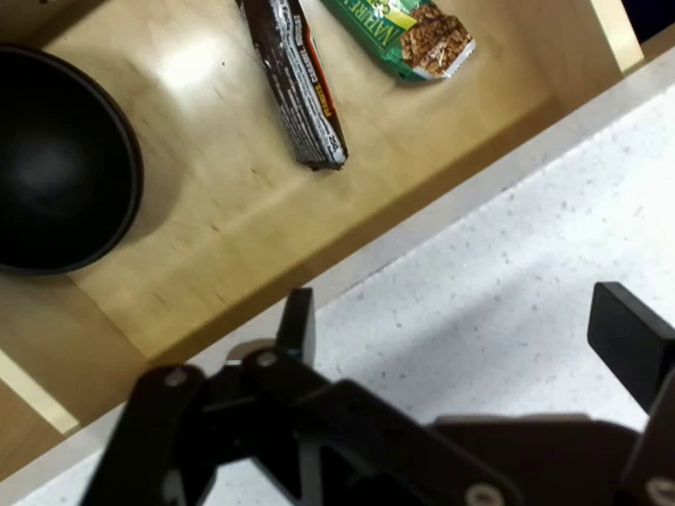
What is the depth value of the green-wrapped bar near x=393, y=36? 29.5cm
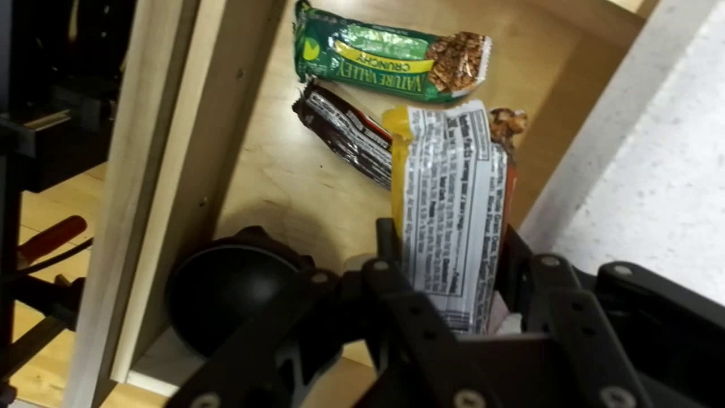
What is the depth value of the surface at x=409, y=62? 27.9cm
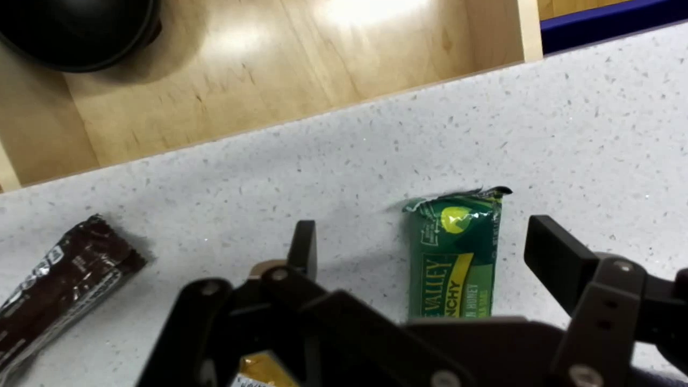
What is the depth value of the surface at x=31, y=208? 20.0cm
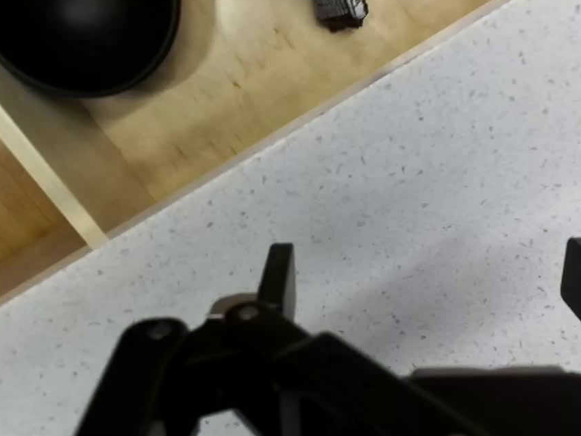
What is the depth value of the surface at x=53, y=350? 26.5cm
